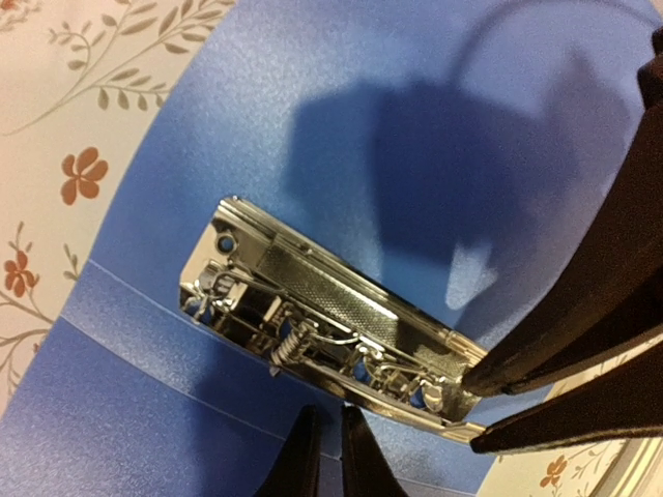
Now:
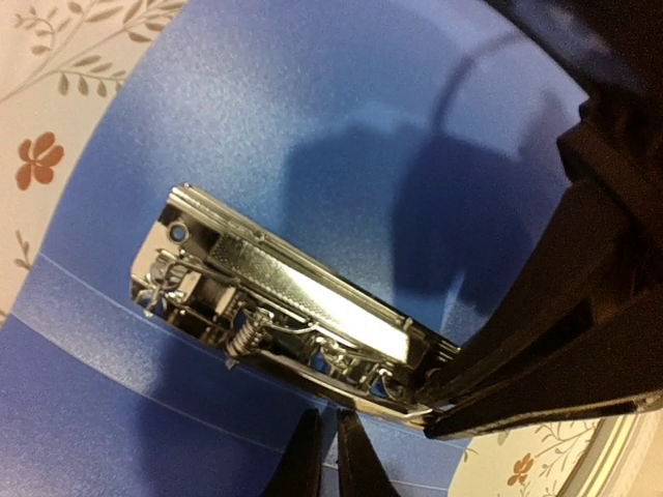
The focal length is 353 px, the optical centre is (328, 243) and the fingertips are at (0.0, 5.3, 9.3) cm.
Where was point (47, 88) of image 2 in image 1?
[86, 103]
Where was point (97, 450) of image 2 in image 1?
[142, 447]
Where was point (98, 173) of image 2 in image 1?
[145, 185]
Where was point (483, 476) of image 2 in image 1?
[515, 478]
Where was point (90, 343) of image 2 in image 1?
[138, 346]
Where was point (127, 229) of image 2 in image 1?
[175, 239]
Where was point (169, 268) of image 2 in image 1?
[217, 279]
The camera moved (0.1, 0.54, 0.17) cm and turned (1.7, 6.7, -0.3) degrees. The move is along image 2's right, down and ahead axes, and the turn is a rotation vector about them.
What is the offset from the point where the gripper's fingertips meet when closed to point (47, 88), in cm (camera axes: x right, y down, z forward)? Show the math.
Match in image 1: (86, 103)
Lens distortion: too large to triangulate
Estimated depth ~ 7.5 cm
Right of the camera ~ -8.4 cm
Down from the camera ~ -4.6 cm
From the fingertips = (right, down, depth) - fingertips = (-8.4, -4.6, 7.5) - (0.0, 5.3, 9.3) = (-8.4, -9.9, -1.8) cm
Is that point where the fingertips would close? no
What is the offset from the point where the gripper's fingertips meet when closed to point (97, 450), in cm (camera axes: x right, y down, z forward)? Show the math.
Match in image 1: (142, 447)
Lens distortion: too large to triangulate
Estimated depth ~ 7.4 cm
Right of the camera ~ -6.6 cm
Down from the camera ~ 5.9 cm
From the fingertips = (right, down, depth) - fingertips = (-6.6, 5.9, 7.4) - (0.0, 5.3, 9.3) = (-6.6, 0.6, -1.9) cm
Is that point where the fingertips would close? no
